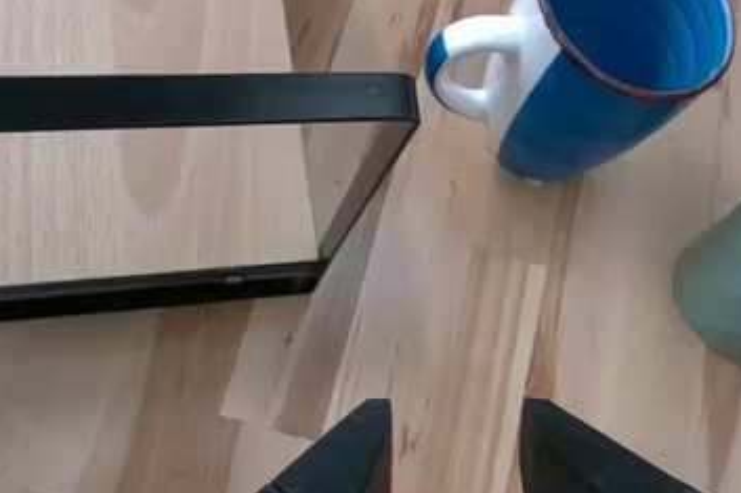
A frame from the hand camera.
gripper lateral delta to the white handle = right: 0.018 metres
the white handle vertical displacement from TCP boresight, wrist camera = up: 0.067 metres
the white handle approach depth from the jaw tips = 0.198 metres
